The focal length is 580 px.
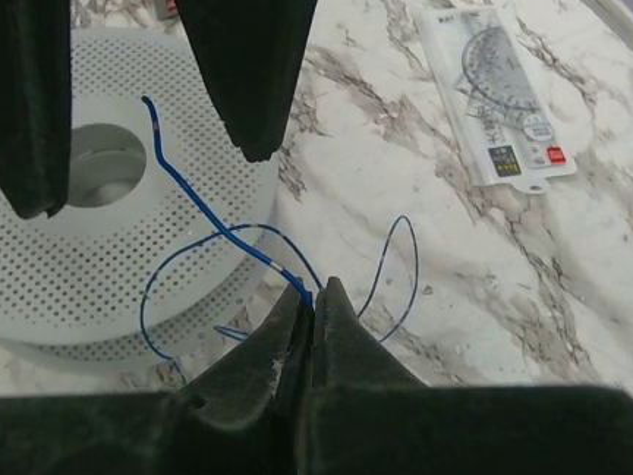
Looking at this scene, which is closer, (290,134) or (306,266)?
(306,266)

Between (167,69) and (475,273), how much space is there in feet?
0.76

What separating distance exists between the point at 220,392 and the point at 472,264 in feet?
1.05

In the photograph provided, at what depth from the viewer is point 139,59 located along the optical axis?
34.8 centimetres

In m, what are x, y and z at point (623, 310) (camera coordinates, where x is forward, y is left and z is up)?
(0.369, -0.202, -0.048)

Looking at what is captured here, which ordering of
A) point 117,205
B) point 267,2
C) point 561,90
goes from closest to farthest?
point 267,2
point 117,205
point 561,90

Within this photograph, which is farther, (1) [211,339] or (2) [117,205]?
(1) [211,339]

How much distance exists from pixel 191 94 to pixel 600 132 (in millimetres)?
310

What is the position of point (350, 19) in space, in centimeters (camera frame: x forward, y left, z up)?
(46.7, -2.9, 18.0)

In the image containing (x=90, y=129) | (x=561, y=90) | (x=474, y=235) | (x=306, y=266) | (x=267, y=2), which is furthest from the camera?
(x=561, y=90)

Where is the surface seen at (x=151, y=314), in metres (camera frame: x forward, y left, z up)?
(0.281, 0.079, -0.037)

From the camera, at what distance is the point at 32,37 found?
3.35 inches

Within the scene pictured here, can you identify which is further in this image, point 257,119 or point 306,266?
point 306,266

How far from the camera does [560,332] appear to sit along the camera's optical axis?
360mm

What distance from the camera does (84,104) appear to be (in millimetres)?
332

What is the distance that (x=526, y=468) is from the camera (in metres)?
0.03

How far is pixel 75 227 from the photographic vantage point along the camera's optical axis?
0.30m

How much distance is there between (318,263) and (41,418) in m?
0.34

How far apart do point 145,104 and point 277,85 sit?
0.727 feet

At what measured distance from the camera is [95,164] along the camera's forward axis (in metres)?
0.34

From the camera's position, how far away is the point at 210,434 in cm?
4.2

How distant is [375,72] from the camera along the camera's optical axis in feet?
1.46

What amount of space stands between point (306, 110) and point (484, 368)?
21.8 centimetres
